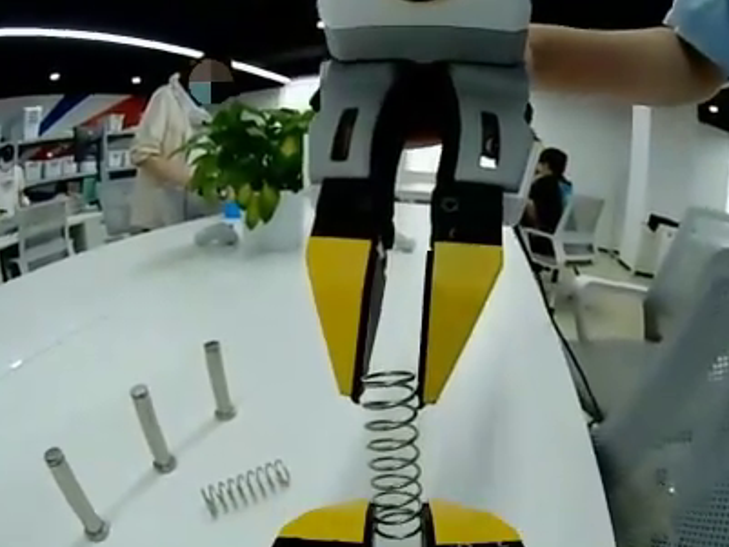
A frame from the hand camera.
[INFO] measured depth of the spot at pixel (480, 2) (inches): 4.1
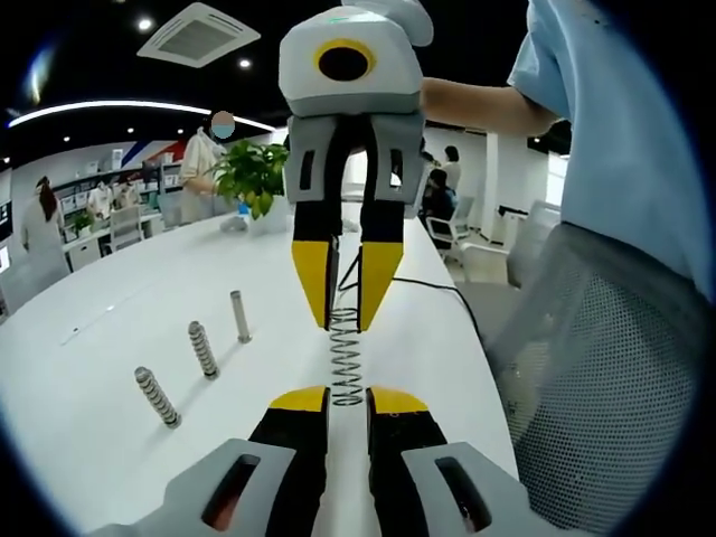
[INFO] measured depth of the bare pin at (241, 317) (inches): 8.9
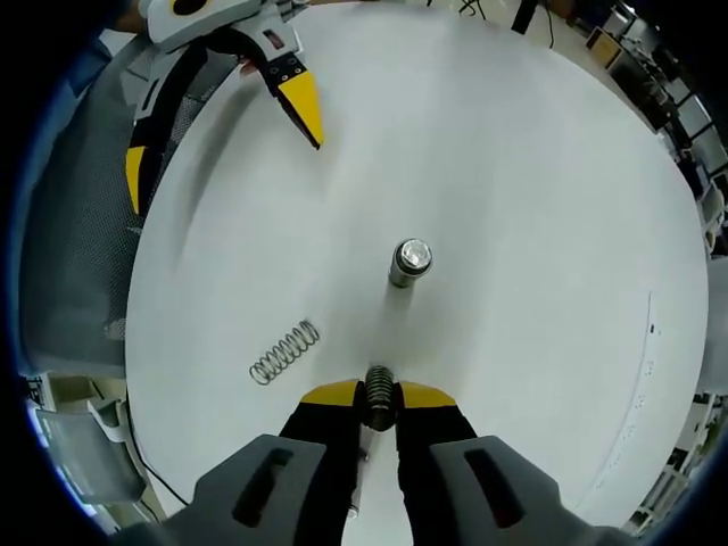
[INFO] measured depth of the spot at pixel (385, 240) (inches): 5.8
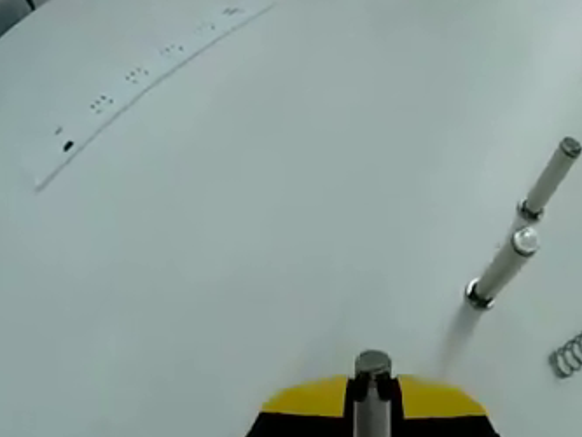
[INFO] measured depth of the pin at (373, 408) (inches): 4.5
